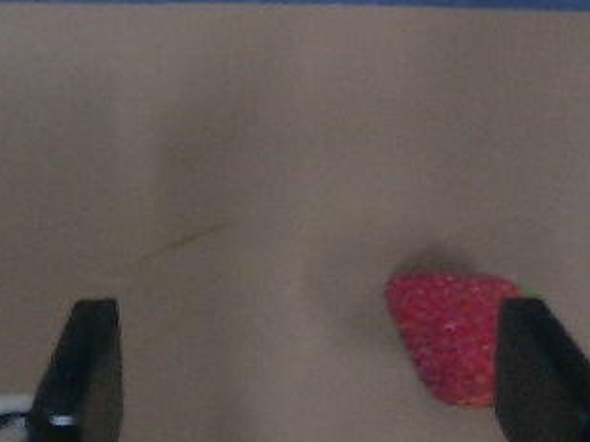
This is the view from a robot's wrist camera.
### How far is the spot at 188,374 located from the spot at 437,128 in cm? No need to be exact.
9 centimetres

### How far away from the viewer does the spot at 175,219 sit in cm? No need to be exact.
21 centimetres

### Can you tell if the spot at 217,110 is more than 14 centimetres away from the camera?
Yes

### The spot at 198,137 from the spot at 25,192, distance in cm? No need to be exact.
4 centimetres

